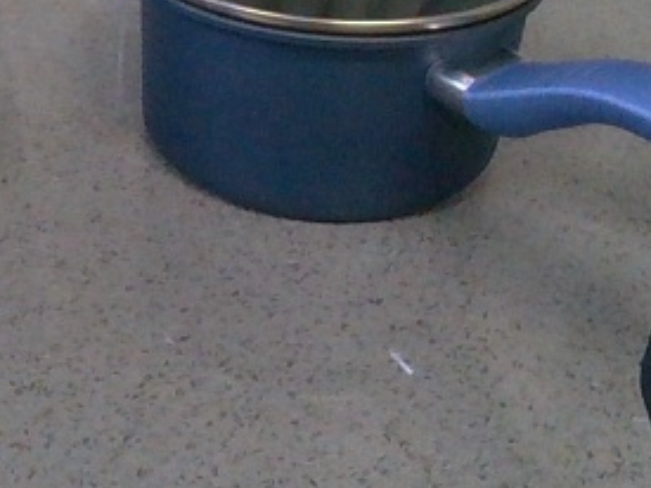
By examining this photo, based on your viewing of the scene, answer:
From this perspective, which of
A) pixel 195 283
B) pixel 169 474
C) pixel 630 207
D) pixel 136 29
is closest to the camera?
pixel 169 474

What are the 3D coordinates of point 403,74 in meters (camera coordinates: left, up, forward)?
(-0.027, 0.059, 0.332)

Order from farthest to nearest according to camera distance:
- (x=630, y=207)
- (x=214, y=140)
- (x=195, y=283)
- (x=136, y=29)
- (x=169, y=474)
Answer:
(x=136, y=29)
(x=630, y=207)
(x=214, y=140)
(x=195, y=283)
(x=169, y=474)

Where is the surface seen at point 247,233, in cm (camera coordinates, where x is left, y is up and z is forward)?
(3.0, 0.4, 36.7)

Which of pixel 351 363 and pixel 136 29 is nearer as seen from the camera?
pixel 351 363

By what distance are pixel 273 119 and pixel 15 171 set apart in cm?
11.8

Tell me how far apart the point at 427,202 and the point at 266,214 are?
0.206 feet

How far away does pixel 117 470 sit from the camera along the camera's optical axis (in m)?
0.272

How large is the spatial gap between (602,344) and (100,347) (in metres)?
0.167

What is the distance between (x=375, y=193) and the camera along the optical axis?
36.7cm

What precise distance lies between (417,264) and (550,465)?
3.67 inches

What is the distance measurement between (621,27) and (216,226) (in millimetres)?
302

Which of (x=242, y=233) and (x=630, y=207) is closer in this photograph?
(x=242, y=233)

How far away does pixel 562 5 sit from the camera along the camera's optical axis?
573 millimetres

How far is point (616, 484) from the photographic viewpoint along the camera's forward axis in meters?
0.292

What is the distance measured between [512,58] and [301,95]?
82 millimetres

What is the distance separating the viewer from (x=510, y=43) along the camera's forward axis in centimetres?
35.8

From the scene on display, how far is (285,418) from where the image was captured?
0.295 m

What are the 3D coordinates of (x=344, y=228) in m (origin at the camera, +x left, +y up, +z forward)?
(-0.006, 0.007, 0.376)

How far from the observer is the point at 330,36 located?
31.8 cm

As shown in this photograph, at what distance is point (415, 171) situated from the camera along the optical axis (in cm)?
36.7

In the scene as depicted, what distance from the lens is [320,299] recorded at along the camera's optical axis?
341 mm

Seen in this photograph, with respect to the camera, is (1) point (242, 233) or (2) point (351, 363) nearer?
(2) point (351, 363)
